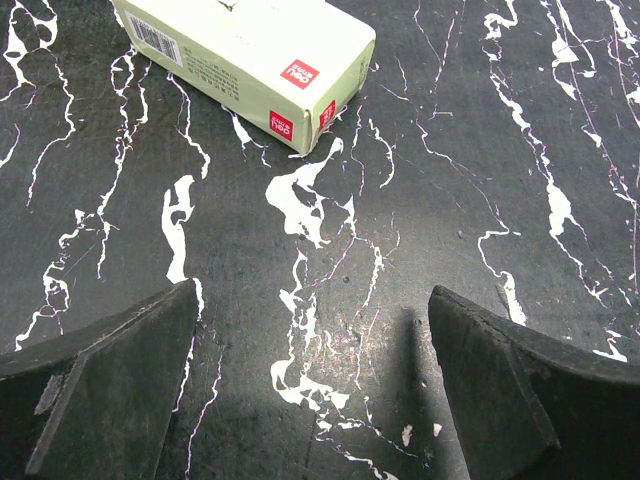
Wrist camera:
| pixel (163,49) → pixel (476,230) length (millimetres) | 170 |
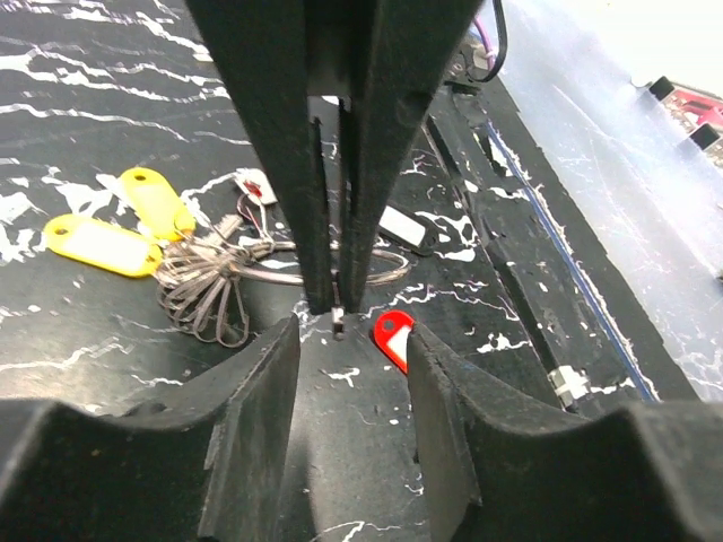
| pixel (271,168) → pixel (196,341) length (millimetres) | 108 |
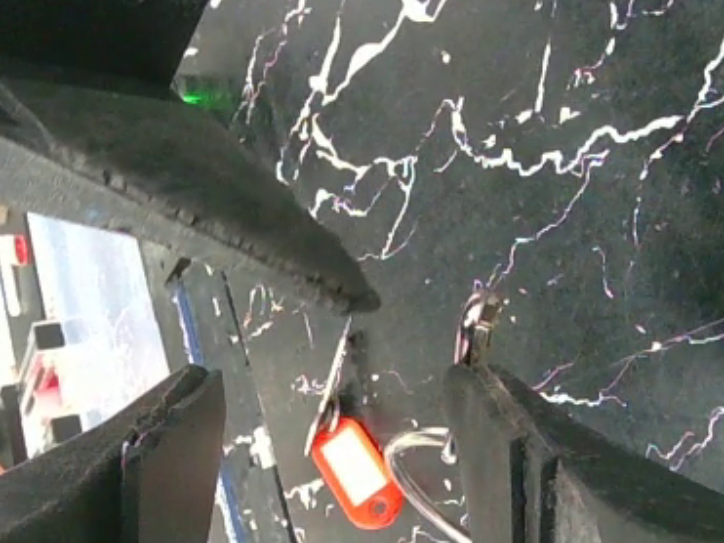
| pixel (445,51) → pixel (404,489) length (millimetres) | 151 |
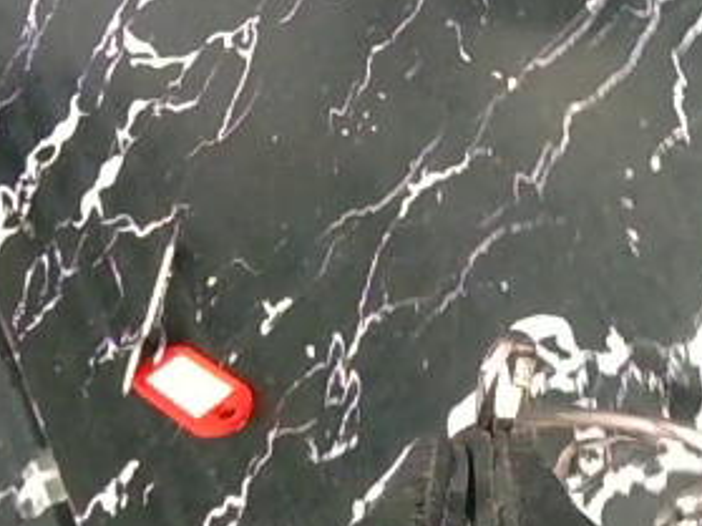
| pixel (330,51) → pixel (348,74) length (millimetres) | 11 |
